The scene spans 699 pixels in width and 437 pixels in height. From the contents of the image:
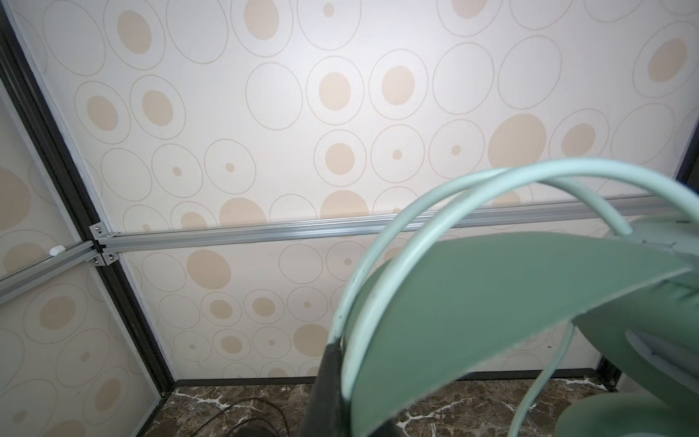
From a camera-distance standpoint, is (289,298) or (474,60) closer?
(474,60)

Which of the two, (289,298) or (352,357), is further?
(289,298)

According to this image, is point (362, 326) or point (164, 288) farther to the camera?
point (164, 288)

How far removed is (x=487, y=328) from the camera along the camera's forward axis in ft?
0.202

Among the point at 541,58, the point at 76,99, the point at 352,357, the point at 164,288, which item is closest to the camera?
the point at 352,357

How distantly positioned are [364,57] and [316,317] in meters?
0.548

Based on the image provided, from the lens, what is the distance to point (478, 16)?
1.286 ft

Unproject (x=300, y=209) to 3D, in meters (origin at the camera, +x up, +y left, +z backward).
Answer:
(0.019, 0.098, -0.522)

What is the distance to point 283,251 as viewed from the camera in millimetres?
563

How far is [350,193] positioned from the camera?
19.93 inches

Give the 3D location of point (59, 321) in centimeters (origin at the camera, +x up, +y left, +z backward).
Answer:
(-18.9, 56.8, -48.2)

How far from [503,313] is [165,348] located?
879 mm

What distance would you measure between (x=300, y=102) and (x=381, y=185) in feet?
0.696

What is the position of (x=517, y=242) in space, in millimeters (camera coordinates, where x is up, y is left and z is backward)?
(-8, -59, -85)

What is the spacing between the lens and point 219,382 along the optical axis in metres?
0.683

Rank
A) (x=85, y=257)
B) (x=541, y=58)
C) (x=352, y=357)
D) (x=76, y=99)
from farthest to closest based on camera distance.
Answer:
(x=85, y=257) → (x=76, y=99) → (x=541, y=58) → (x=352, y=357)

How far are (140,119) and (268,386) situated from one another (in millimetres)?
651

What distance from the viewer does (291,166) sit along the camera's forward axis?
1.607 ft

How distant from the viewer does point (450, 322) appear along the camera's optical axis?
2.58 inches

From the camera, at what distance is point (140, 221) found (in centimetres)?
54.4

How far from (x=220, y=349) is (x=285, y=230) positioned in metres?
0.419

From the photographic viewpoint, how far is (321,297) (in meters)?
0.608

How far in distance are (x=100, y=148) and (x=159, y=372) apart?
22.04 inches
